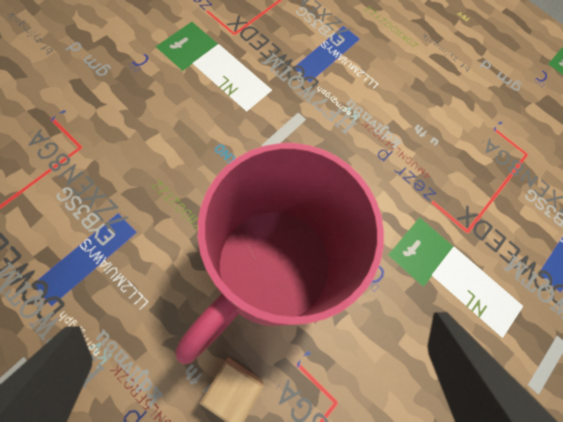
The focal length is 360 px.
* **the block seen at (232, 392) distance to camera:** 21 cm
* **true distance the mug seen at (284, 241) to the spot at (440, 267):** 12 cm
* **the mug seen at (284, 241) camera range:** 26 cm
* **farther object (the spot at (480, 288) | the spot at (174, 382)):** The spot at (480, 288)
